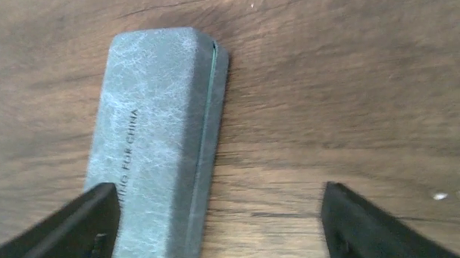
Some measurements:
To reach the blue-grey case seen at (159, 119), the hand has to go left.
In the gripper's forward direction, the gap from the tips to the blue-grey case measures 6.0 centimetres.
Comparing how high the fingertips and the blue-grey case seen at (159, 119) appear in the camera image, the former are lower.
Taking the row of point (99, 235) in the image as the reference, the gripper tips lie above it.
